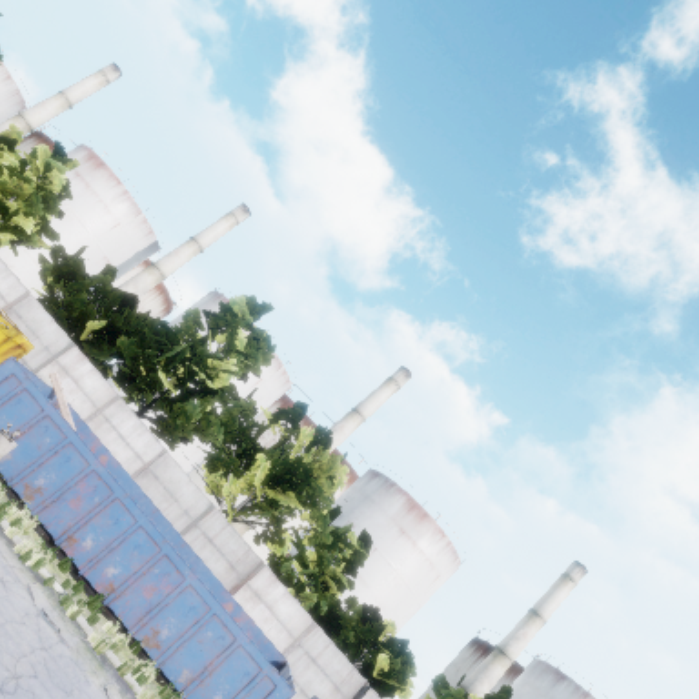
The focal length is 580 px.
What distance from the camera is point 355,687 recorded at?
20.4 meters

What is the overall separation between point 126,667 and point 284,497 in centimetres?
1107

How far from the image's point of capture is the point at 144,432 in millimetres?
22532

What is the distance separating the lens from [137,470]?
72.1ft

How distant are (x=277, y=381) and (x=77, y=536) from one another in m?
43.7

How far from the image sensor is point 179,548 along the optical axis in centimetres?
1872

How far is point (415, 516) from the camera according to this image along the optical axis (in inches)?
2050

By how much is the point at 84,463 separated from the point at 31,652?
6.39m

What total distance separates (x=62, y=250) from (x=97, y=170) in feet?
119

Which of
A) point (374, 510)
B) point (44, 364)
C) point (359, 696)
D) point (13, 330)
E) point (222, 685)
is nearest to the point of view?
point (222, 685)

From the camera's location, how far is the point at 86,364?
2313 centimetres

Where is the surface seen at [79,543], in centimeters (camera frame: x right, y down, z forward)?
(-698, 503, 1452)

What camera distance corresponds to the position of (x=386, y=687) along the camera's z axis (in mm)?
22904

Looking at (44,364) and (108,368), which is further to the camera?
(108,368)

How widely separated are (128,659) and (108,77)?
6523 centimetres

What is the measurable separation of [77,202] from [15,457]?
50.0 meters

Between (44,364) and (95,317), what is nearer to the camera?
(44,364)

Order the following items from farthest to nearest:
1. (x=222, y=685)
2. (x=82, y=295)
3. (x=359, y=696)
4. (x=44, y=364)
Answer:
(x=82, y=295), (x=44, y=364), (x=359, y=696), (x=222, y=685)

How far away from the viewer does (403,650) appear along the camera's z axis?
24.6 m

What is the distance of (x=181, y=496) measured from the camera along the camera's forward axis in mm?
21757

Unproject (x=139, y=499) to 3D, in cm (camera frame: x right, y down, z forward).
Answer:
(-709, 510, 1908)

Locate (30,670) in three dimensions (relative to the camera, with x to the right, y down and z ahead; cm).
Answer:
(-515, 518, 890)
